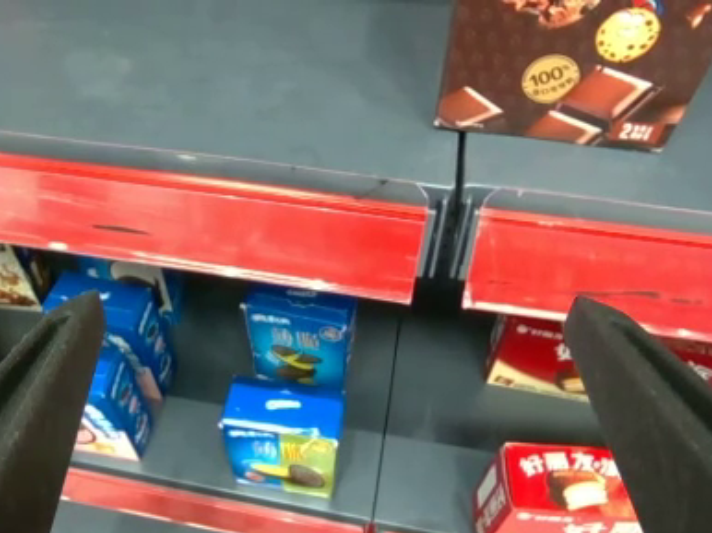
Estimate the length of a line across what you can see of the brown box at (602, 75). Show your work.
Actual size: about 8.7 cm
Edges: (443, 75), (703, 75)
Size in the image = 703 - 443 = 260 px
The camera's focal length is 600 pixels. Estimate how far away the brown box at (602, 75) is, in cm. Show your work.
Depth = focal length * actual size / size in the image = 600 * 8.7 / 260 = 20.1 cm
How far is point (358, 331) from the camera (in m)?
0.68
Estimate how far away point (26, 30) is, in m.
0.31
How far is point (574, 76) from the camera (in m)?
0.21
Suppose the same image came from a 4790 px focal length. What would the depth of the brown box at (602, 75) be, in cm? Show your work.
Depth = focal length * actual size / size in the image = 4790 * 8.7 / 260 = 160.3 cm
